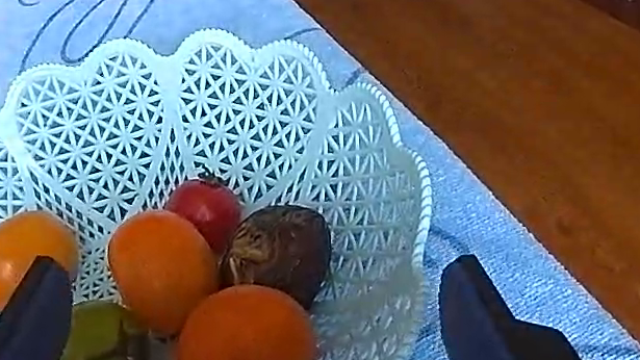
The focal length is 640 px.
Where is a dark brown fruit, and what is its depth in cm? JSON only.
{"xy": [283, 246], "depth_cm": 19.1}
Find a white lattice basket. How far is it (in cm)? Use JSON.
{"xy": [92, 142], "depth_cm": 26.9}
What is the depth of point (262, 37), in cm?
34.7
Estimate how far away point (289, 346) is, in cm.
15.5
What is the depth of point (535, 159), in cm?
112.4
